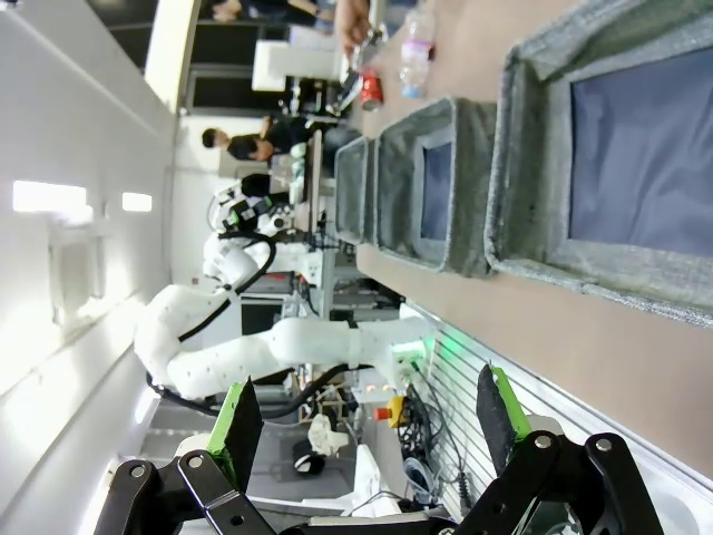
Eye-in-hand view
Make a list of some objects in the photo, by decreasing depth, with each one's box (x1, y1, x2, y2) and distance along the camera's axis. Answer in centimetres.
1. gray fabric storage bin: [335, 137, 374, 244], 100.4 cm
2. red soda can: [361, 69, 383, 111], 93.6 cm
3. gray fabric storage bin: [374, 97, 496, 276], 66.2 cm
4. clear plastic bottle: [400, 3, 436, 98], 64.3 cm
5. gray fabric storage bin: [485, 0, 713, 327], 38.5 cm

